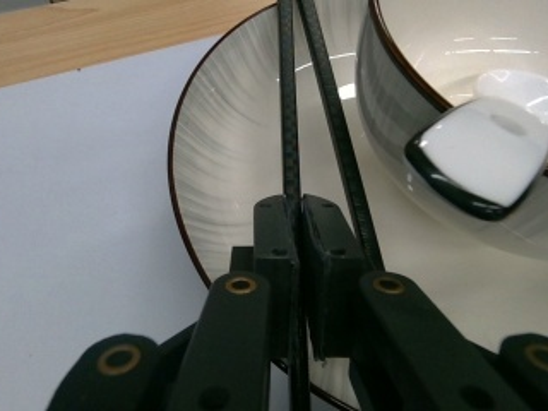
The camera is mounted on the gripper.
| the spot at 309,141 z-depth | 15 cm |
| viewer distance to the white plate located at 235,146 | 14 cm |
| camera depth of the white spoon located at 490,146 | 6 cm |
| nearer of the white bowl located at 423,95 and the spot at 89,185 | the white bowl located at 423,95 |
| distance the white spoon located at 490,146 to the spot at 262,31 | 12 cm |
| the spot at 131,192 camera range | 15 cm |
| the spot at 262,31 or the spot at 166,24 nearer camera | the spot at 262,31 |
